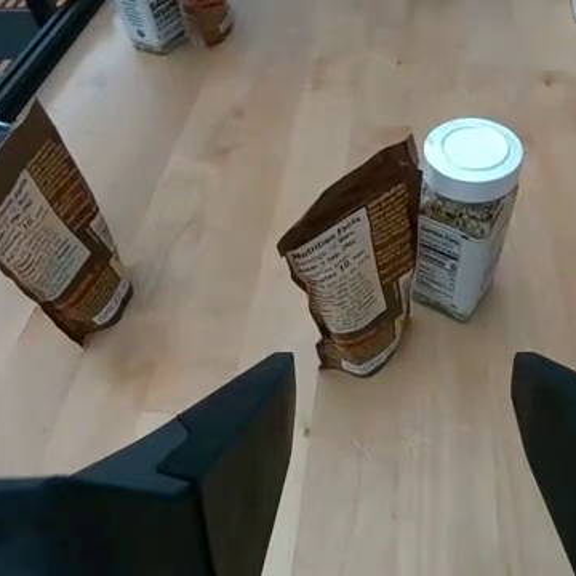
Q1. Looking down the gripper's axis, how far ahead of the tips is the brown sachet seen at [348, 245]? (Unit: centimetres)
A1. approx. 11.8 centimetres

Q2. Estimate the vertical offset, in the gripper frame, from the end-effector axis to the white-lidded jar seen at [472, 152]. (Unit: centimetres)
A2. 3.6 centimetres up

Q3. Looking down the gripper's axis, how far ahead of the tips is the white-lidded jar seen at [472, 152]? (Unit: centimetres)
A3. approx. 14.0 centimetres

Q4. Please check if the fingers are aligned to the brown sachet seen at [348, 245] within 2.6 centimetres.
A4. yep

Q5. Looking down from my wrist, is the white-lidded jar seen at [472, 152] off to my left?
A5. nope

